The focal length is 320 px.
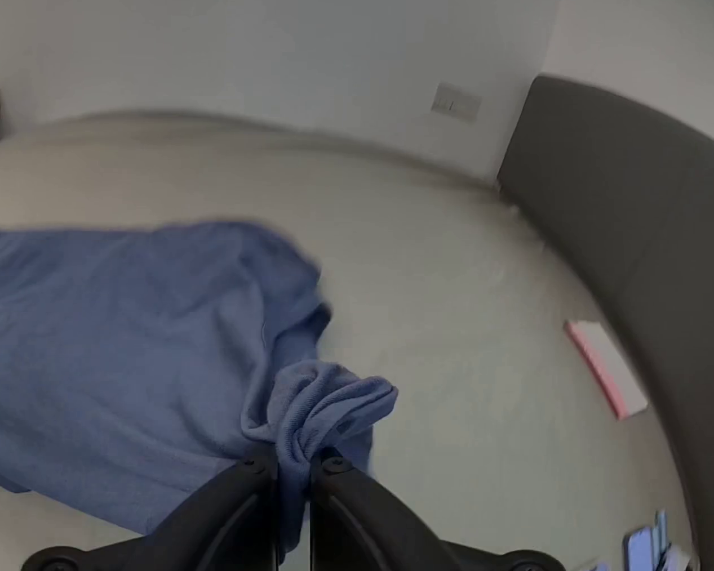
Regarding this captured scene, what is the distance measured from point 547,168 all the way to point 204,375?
1.087 metres

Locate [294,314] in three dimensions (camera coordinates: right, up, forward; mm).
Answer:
(-63, -29, 320)

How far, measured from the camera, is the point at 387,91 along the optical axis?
1.004 metres

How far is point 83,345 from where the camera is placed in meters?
0.222

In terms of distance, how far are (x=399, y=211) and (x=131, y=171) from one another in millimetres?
594

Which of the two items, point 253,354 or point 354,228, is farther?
point 354,228

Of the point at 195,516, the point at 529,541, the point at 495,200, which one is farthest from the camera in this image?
the point at 495,200

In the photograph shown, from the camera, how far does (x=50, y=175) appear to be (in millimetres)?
475

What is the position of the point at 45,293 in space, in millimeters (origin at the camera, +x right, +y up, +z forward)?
(-351, -1, 245)

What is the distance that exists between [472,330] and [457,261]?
0.179 metres

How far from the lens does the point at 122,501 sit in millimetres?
144

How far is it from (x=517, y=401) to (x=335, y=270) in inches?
11.82

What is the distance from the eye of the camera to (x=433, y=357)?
0.373 metres

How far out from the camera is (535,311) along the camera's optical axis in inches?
21.07

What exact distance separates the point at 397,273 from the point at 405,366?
17.3 cm

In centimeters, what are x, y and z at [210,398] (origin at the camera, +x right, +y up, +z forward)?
(-11.5, -9.0, 22.4)

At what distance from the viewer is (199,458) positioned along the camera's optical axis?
0.182 m

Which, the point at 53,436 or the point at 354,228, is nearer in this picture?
the point at 53,436

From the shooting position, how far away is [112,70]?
0.783 m

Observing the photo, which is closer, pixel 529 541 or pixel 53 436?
pixel 53 436

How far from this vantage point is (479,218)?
803mm

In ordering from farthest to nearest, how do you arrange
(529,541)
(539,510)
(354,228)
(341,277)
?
1. (354,228)
2. (341,277)
3. (539,510)
4. (529,541)

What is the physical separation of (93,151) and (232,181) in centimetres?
45.9
